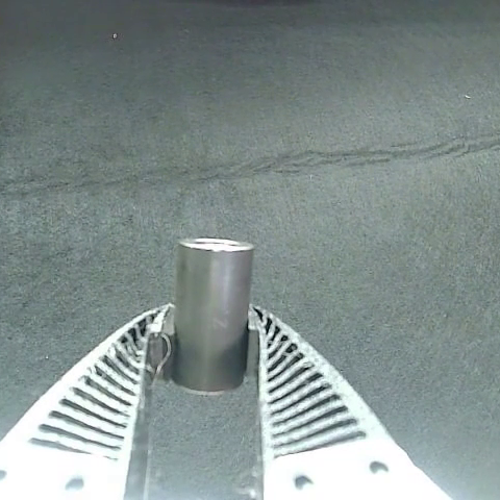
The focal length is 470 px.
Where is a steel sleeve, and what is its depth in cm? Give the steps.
Pixel: (214, 302)
Edge pixels: (203, 391), (217, 239)
Size in pixels = sqrt((217 - 203)^2 + (391 - 239)^2) = 153 px
Actual size: about 3.8 cm
Depth = focal length * actual size / size in pixels = 470 * 3.8 / 153 = 11.7 cm
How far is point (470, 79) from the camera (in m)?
0.428
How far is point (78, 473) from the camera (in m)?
0.074
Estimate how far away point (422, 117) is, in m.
0.393
